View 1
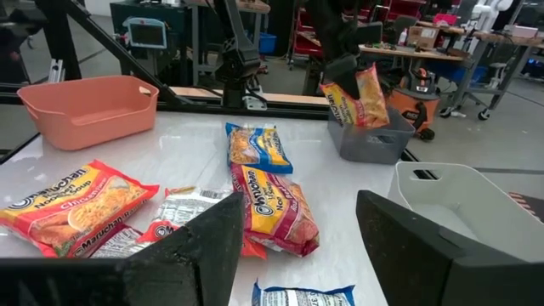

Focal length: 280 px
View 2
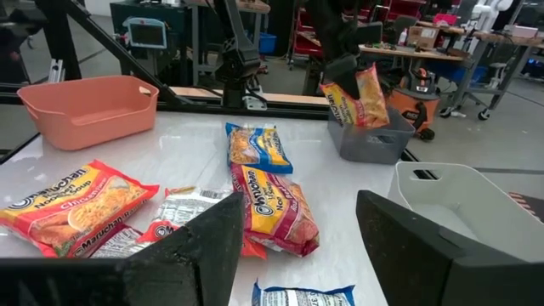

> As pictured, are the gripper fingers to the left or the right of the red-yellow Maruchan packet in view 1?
right
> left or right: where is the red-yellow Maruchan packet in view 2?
left
